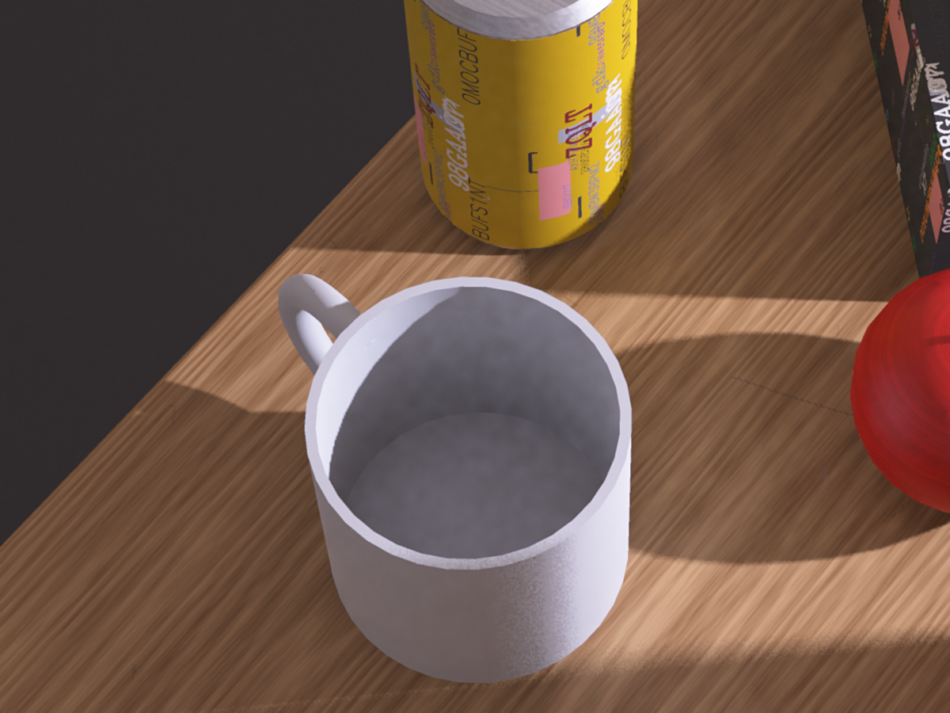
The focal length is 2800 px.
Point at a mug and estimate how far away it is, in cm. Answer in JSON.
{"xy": [466, 470], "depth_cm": 82.3}
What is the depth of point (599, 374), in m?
0.764
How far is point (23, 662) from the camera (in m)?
0.804
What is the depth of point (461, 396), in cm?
82.2
